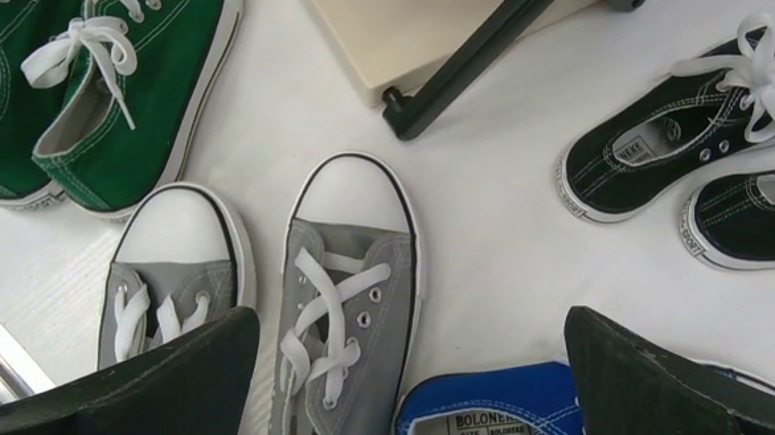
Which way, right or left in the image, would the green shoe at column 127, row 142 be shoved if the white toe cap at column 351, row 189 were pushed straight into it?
Left.
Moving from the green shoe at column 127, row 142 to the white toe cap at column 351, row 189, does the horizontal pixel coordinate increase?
Yes.
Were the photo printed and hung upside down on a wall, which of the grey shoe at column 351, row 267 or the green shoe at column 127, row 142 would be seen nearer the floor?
The green shoe.
